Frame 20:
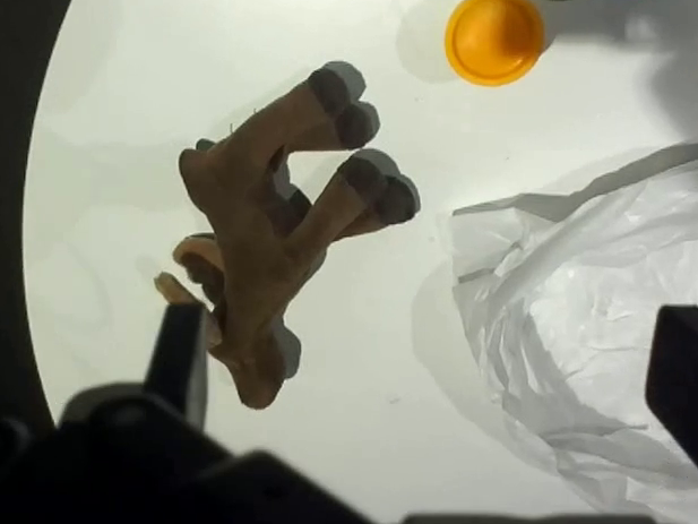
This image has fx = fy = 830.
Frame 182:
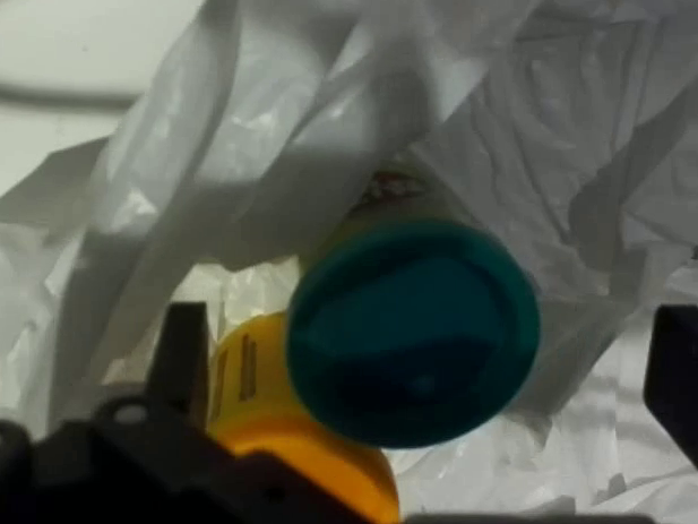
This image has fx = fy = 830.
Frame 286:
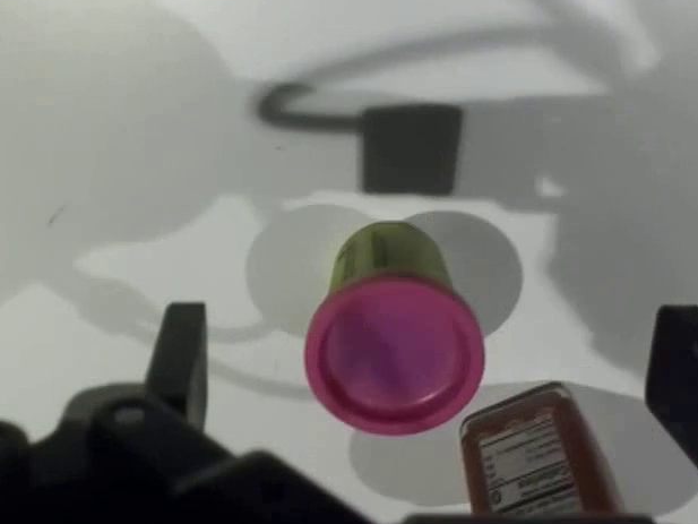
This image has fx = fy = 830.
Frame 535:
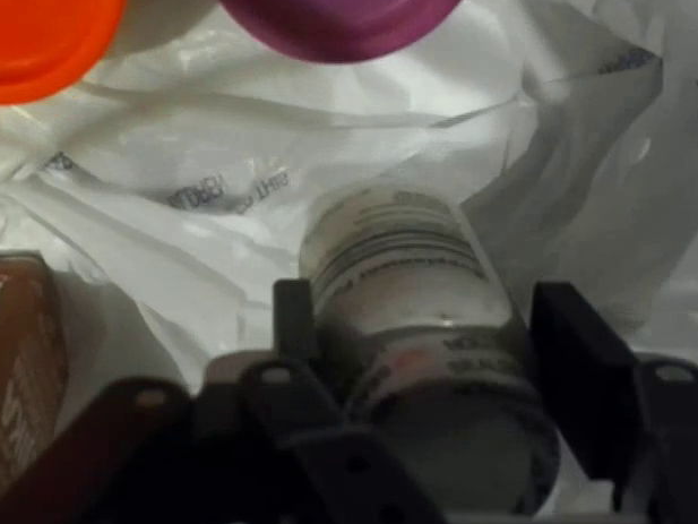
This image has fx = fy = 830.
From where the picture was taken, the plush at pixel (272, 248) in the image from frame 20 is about 0.52 m away.
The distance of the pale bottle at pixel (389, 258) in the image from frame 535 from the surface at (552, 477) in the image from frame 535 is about 0.05 m.
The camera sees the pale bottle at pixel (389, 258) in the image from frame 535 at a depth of 0.18 m.
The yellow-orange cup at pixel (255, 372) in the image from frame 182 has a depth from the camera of 0.20 m.
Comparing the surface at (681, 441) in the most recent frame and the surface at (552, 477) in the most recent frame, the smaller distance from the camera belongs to the surface at (681, 441) in the most recent frame.
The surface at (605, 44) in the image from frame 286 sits 0.25 m from the camera.
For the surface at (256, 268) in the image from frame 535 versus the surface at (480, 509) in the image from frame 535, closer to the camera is the surface at (480, 509) in the image from frame 535.
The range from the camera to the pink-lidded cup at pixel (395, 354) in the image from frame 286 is 0.24 m.
